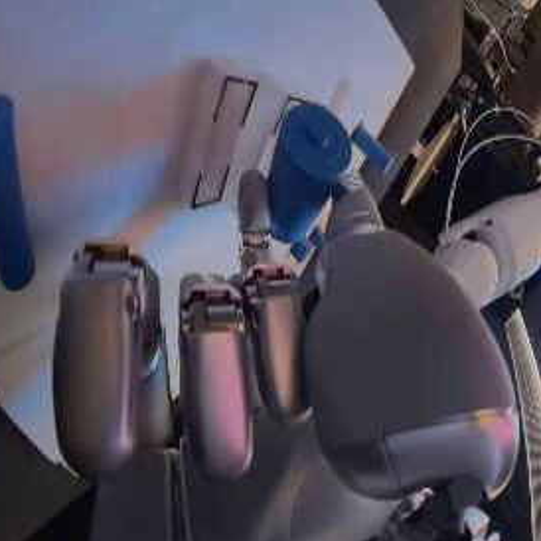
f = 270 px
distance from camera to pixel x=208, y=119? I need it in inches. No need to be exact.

4 in

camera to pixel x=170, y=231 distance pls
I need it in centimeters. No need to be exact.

14 cm

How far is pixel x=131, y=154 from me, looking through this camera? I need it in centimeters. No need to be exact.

10 cm

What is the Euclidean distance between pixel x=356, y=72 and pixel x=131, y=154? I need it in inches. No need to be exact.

6 in

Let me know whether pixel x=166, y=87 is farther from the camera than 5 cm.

yes

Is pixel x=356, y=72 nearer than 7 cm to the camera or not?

no

